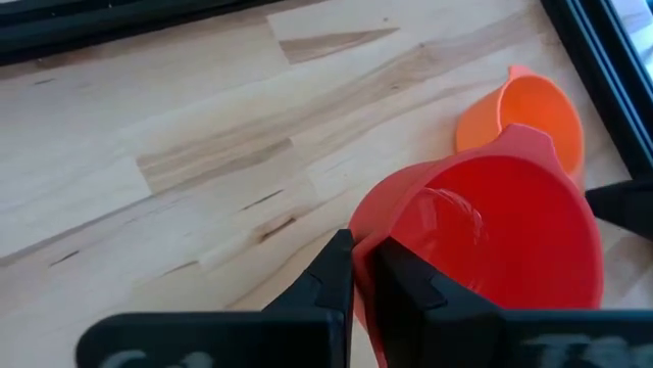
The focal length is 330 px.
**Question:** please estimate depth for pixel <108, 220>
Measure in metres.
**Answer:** 0.186 meters

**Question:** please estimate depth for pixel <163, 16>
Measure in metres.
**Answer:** 0.208 meters

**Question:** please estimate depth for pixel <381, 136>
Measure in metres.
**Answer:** 0.253 meters

